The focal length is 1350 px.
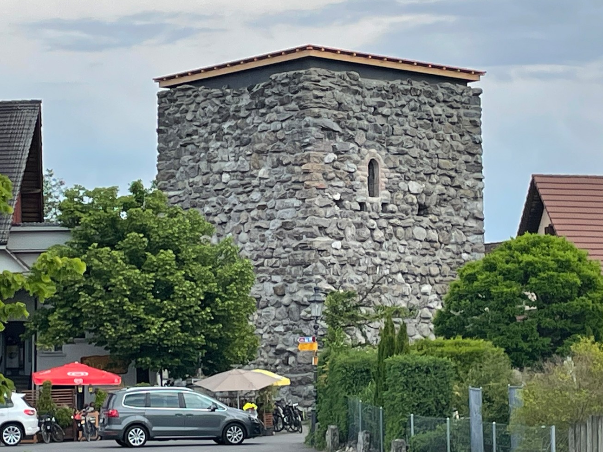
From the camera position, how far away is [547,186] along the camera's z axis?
53.6 metres

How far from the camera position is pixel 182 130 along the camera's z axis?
4980 cm

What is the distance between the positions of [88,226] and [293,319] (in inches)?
301

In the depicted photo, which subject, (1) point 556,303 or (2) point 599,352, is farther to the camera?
(1) point 556,303

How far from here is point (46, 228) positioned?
150 ft

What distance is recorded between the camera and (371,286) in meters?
46.6

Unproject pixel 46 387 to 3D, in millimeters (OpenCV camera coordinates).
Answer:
(-7658, 4861, 40475)

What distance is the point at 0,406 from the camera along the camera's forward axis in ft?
123

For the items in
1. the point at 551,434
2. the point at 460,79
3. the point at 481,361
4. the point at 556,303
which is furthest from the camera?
the point at 460,79

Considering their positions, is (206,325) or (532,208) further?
(532,208)

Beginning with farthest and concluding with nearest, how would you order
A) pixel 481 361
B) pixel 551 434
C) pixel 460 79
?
pixel 460 79, pixel 481 361, pixel 551 434

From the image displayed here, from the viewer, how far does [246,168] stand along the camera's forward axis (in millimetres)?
47573

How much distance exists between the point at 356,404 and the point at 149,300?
12.1 metres

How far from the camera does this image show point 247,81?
47.6m

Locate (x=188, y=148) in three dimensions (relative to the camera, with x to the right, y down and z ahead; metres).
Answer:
(-4.18, -2.87, 49.68)

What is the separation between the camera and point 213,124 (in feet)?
160

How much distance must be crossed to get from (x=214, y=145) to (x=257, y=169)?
247 cm

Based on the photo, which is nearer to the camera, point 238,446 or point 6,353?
point 238,446

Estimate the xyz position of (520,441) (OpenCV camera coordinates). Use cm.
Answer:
(362, 357, 2237)

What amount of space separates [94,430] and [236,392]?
5255 mm

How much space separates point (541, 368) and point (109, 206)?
15144mm

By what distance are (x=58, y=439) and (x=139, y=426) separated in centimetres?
542

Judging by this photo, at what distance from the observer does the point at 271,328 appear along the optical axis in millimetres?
46492
